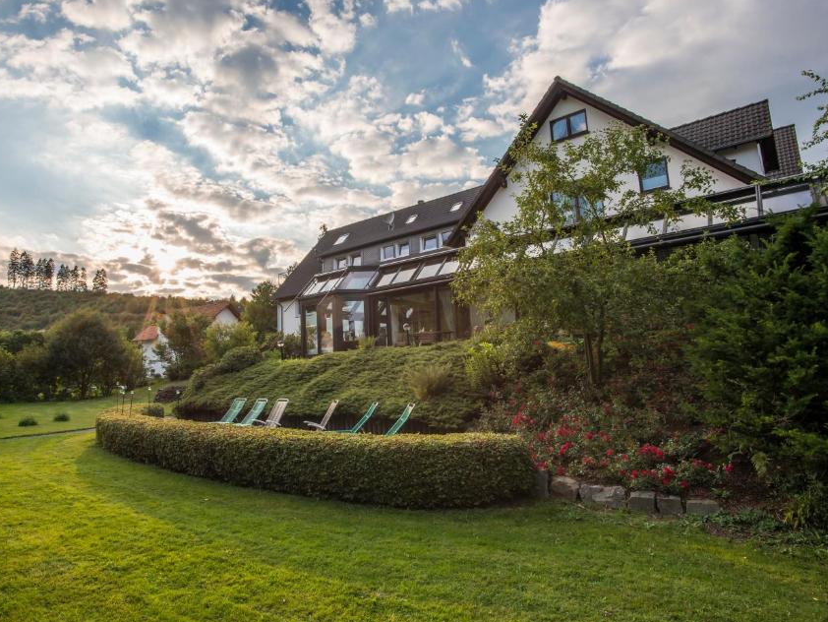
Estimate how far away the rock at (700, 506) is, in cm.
544.5
